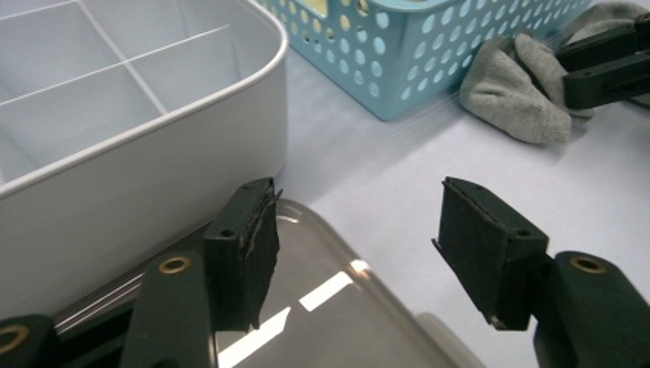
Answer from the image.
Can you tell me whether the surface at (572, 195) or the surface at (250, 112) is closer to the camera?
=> The surface at (250, 112).
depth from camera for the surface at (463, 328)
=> 0.150 m.
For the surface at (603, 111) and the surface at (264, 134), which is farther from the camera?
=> The surface at (603, 111).
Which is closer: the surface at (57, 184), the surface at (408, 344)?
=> The surface at (57, 184).
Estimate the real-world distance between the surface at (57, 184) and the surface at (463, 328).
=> 0.166 m.
